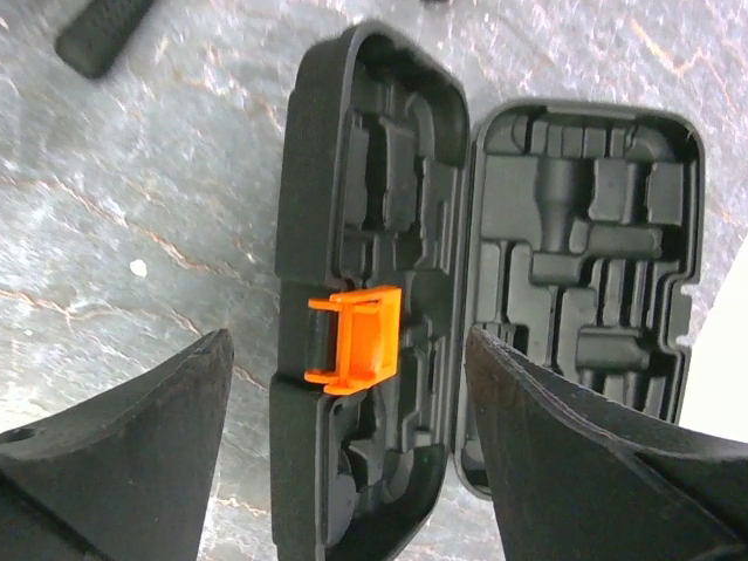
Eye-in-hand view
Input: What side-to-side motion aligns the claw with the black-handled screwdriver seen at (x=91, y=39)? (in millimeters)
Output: 106mm left
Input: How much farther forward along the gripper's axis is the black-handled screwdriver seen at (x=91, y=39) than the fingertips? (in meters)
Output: 0.126m
